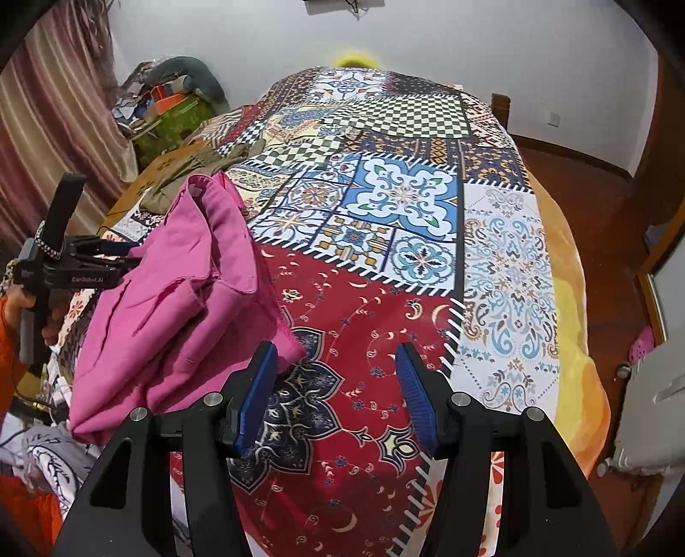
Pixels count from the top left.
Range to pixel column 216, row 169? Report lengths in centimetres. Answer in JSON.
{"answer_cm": 36.7}

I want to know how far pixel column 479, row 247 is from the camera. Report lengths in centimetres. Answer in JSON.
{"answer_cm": 23.0}

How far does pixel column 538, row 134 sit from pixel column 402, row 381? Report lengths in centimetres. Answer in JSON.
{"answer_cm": 189.1}

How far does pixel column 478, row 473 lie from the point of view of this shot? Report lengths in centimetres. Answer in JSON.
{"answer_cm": 4.4}

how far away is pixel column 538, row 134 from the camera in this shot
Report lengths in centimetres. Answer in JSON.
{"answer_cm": 109.9}

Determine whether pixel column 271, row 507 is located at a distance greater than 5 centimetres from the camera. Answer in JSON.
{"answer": true}

